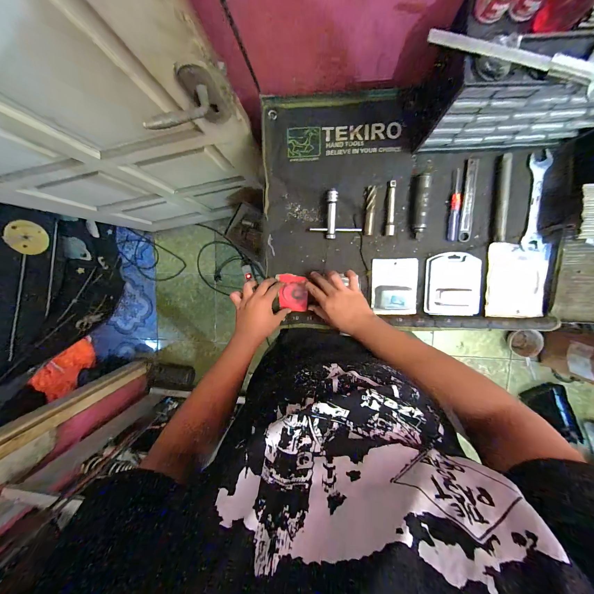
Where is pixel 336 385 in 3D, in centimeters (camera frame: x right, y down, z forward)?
(4.9, 11.1, 32.0)

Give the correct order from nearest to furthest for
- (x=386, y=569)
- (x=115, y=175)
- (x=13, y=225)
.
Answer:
(x=386, y=569)
(x=115, y=175)
(x=13, y=225)

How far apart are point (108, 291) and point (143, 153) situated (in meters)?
1.08

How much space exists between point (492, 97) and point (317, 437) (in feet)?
1.76

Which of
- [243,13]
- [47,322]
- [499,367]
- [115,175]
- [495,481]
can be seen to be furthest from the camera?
[499,367]

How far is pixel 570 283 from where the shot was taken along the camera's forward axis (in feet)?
1.84

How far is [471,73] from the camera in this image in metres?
0.34

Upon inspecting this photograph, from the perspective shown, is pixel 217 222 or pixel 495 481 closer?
pixel 495 481

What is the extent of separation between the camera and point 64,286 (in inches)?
45.91

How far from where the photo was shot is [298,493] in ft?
0.68

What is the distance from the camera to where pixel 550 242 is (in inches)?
21.36

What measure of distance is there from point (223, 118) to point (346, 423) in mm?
600

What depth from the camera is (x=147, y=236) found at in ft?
4.55

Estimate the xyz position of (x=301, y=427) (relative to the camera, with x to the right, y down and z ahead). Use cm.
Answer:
(0.5, 13.3, 25.8)

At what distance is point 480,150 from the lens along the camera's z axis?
20.96 inches

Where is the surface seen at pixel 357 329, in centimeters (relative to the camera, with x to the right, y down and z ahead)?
(11.9, 6.3, 49.5)

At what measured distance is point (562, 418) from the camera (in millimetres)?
1230

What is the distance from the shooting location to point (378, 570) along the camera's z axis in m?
0.15

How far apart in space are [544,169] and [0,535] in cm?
166.6

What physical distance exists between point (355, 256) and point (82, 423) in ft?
4.24

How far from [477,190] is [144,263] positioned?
1501 mm

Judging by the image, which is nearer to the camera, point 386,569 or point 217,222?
point 386,569

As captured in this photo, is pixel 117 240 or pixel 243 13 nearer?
pixel 243 13
